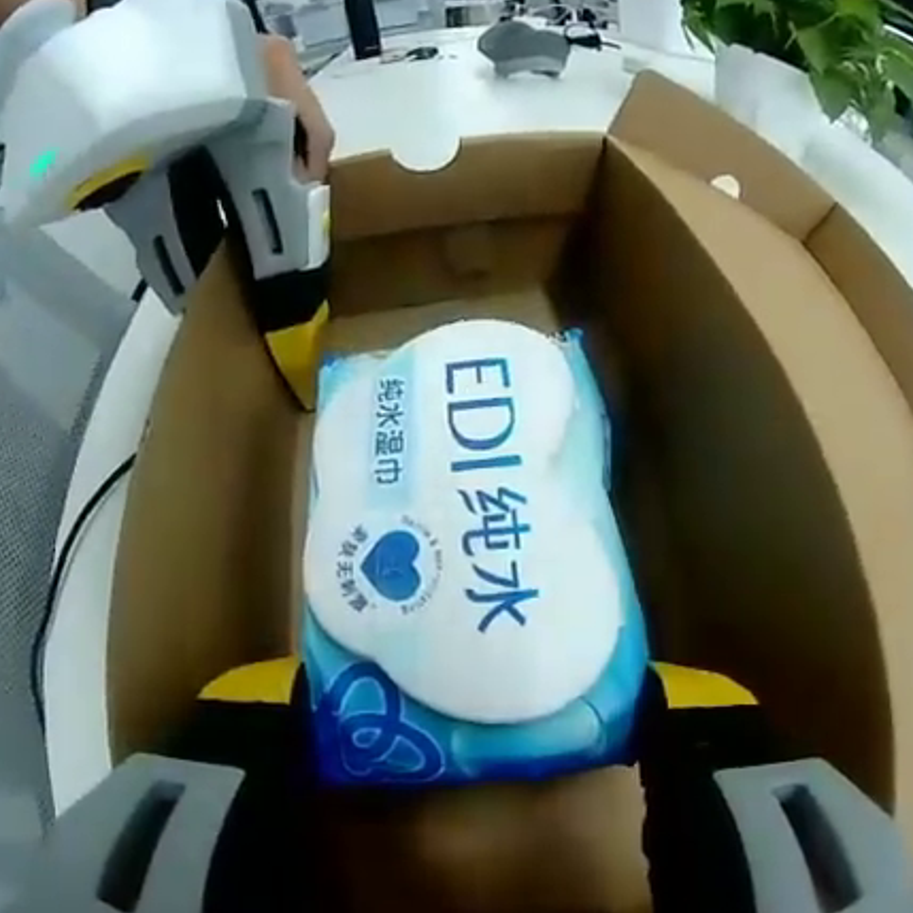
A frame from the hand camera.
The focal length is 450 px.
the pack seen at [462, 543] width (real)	7.5 centimeters
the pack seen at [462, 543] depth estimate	9.8 centimeters
